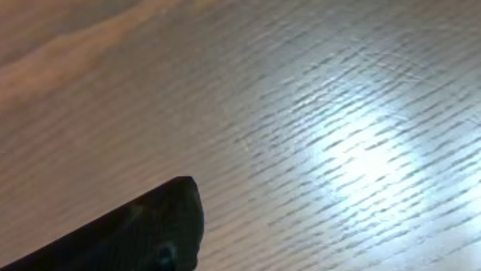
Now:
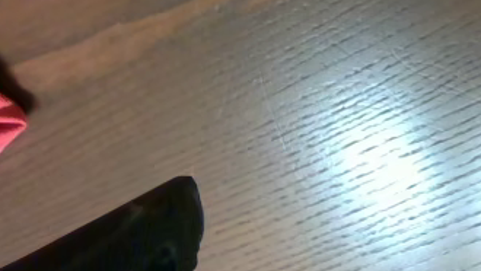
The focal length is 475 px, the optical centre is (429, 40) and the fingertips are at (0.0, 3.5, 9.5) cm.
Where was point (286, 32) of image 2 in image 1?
[238, 32]
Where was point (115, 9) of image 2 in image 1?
[56, 20]
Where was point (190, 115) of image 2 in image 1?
[146, 124]
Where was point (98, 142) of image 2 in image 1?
[51, 159]
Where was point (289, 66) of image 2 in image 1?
[244, 66]
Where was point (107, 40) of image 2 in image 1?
[50, 53]
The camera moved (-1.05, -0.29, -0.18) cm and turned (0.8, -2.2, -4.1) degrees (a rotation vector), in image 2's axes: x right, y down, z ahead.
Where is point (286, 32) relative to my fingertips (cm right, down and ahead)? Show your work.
Same point in image 1: (238, 32)
Lens distortion: small
With the camera's turn undone = (238, 32) rotated by (-0.8, 2.2, 4.1) degrees = (260, 26)
Shift in x = 260 - 286 = -26 px
Pixels from centre = 260 - 429 = -169 px
Depth = (focal length * move right - pixels from centre * move ahead) / shift = (475 * (-1.05) - (-169) * (-0.18)) / (-26) = (-498.75 - 30.42) / (-26) = -529.17 / (-26) = 20.4 cm
Right of the camera = (x - centre x) * depth / focal length = (286 - 429) * 20.4 / 475 = -6.1 cm
Down from the camera = (y - centre y) * depth / focal length = (32 - 40) * 20.4 / 475 = -0.3 cm
Offset = (right, down, depth) - fingertips = (-6.1, -0.3, 20.4) - (0.0, 3.5, 9.5) = (-6.1, -3.8, 10.9) cm
Between the fingers? no
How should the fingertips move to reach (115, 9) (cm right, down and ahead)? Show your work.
Same point in image 1: (56, 20)
Lens distortion: small
With the camera's turn undone = (56, 20) rotated by (-0.8, 2.2, 4.1) degrees = (87, 2)
Shift in x = 87 - 115 = -28 px
Pixels from centre = 87 - 429 = -342 px
Depth = (focal length * move right - pixels from centre * move ahead) / shift = (475 * (-1.05) - (-342) * (-0.18)) / (-28) = (-498.75 - 61.56) / (-28) = -560.31 / (-28) = 20.0 cm
Right of the camera ~ -13.4 cm
Down from the camera ~ -1.3 cm
Offset = (right, down, depth) - fingertips = (-13.4, -1.3, 20.0) - (0.0, 3.5, 9.5) = (-13.4, -4.8, 10.5) cm
Between the fingers? no
